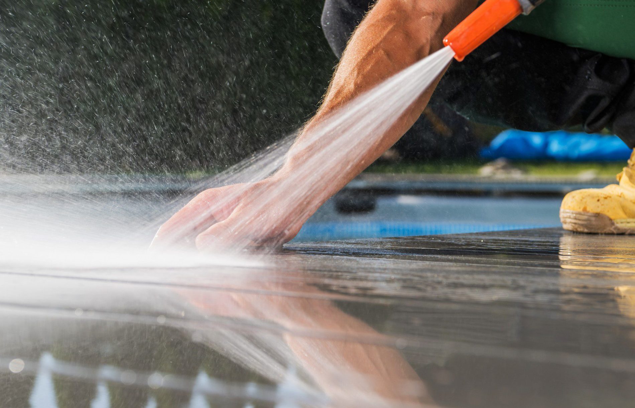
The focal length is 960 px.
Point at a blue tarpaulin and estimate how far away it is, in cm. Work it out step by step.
Pixel: (556, 146)
Edge pixels: (482, 148), (630, 150)
Span in the image = sqrt((630 - 482)^2 + (150 - 148)^2) = 148 px
Physical span: about 65.0 cm
Distance = focal length * physical span / span in the image = 960 * 65.0 / 148 = 421.6 cm
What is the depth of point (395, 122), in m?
1.805
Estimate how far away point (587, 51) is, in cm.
209.4
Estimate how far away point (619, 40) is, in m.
2.040
